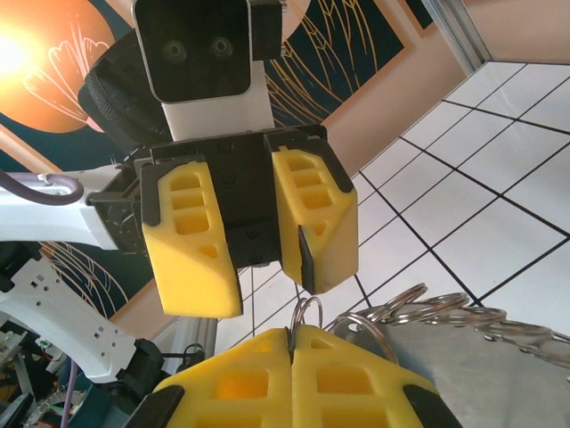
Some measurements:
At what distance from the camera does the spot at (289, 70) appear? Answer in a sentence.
The depth of the spot at (289, 70) is 26.3 in.
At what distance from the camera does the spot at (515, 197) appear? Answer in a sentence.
The depth of the spot at (515, 197) is 15.4 in.
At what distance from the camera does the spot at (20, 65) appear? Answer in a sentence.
The depth of the spot at (20, 65) is 24.2 in.
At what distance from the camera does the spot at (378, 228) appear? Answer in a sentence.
The depth of the spot at (378, 228) is 20.9 in.
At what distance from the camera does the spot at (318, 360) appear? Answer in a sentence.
The depth of the spot at (318, 360) is 2.8 in.
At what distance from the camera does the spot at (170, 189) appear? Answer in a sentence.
The depth of the spot at (170, 189) is 5.1 in.
